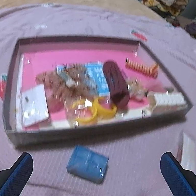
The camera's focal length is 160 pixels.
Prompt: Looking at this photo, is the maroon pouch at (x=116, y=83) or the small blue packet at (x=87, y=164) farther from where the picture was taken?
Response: the maroon pouch

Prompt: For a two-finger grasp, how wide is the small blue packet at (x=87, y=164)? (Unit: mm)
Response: about 46 mm

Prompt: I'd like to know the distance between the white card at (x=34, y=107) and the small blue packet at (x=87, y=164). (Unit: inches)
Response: about 4.2 in

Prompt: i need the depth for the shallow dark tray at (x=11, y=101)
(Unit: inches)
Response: about 8.1 in

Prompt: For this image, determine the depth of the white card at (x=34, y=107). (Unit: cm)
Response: about 21.1 cm

